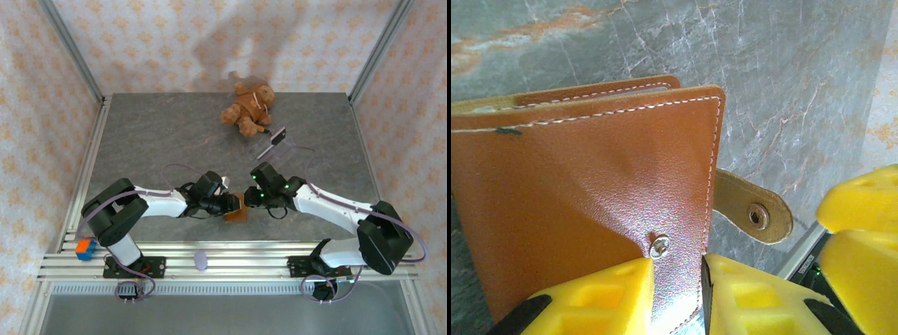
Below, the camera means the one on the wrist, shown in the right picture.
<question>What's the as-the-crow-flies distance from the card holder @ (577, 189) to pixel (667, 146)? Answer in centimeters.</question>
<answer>approximately 2.8 cm</answer>
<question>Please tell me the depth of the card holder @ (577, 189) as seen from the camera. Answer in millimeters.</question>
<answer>approximately 68 mm</answer>
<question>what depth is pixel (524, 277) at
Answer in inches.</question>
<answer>approximately 2.6 in</answer>
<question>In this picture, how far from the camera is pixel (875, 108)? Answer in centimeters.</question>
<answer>approximately 50.4 cm</answer>
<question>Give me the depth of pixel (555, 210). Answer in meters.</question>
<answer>approximately 0.066 m</answer>
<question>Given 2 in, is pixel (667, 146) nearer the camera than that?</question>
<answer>no</answer>
